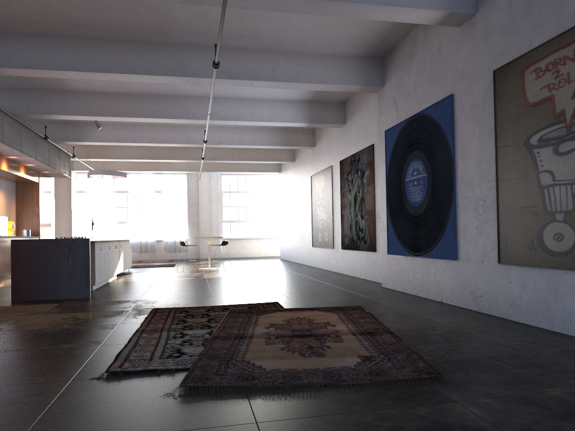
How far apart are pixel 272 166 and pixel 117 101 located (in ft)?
32.2

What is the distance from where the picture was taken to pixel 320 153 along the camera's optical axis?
13.7 meters

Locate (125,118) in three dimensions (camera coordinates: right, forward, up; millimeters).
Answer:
(-3858, 10466, 2268)

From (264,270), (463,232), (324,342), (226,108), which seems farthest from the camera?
(264,270)

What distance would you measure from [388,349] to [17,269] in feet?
21.1

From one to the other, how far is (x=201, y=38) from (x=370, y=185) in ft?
13.8

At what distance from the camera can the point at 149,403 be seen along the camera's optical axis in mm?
2826

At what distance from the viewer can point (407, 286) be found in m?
7.75

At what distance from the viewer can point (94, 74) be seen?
761 centimetres

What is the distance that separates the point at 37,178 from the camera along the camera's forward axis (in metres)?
12.8

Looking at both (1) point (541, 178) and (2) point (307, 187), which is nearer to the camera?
(1) point (541, 178)

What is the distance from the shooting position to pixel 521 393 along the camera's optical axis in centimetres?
287

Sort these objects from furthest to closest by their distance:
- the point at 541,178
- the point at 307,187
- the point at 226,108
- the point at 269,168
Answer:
the point at 269,168, the point at 307,187, the point at 226,108, the point at 541,178

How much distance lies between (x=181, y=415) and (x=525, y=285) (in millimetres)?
3730

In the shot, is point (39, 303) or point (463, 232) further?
point (39, 303)

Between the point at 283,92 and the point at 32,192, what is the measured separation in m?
7.26

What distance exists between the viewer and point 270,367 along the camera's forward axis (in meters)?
3.43

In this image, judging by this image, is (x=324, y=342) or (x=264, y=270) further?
(x=264, y=270)

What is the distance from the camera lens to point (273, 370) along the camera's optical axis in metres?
3.36

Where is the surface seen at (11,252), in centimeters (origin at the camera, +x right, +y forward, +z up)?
(-462, 772, -41)

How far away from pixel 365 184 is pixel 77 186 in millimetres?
15172

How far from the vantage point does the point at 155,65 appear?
7735 mm

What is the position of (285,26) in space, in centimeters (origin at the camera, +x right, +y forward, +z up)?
(-34, 721, 290)
